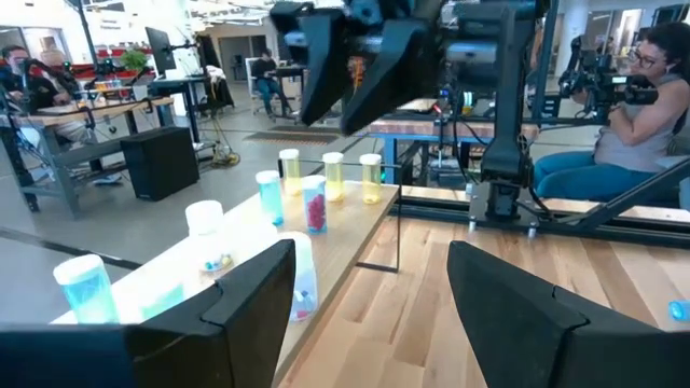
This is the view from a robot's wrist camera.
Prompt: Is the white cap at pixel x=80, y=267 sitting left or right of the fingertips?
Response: left

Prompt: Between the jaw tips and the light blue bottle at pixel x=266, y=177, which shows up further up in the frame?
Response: the light blue bottle at pixel x=266, y=177

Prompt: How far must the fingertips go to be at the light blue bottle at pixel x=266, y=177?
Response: around 30.9 cm

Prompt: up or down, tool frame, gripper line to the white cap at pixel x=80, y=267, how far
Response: 7.0 cm down

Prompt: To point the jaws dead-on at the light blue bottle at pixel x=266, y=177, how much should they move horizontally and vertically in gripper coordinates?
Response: 10.3 cm left, 6.0 cm down

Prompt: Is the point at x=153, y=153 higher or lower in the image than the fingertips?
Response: higher

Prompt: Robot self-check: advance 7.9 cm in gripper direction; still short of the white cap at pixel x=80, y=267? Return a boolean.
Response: true

